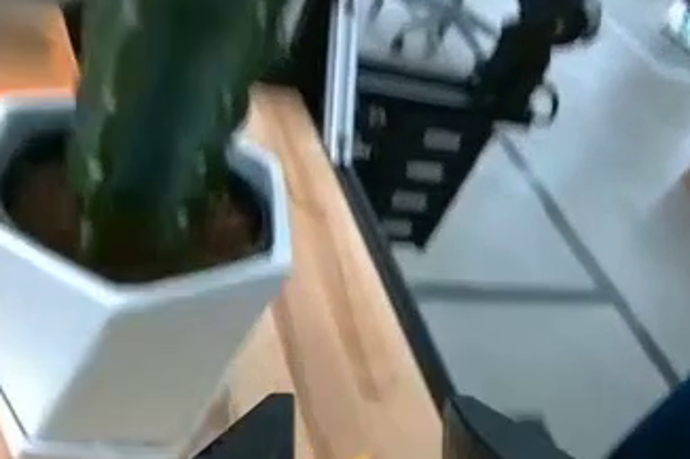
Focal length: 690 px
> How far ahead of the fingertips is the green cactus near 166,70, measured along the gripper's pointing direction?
14.0 centimetres
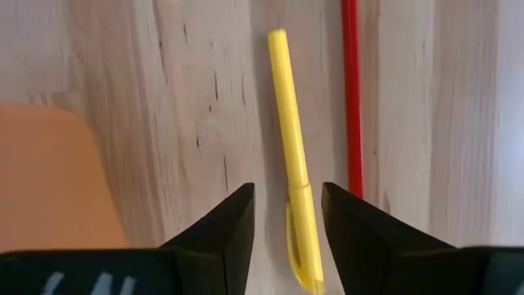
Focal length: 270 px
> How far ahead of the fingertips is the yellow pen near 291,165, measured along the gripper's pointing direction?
2.6 centimetres
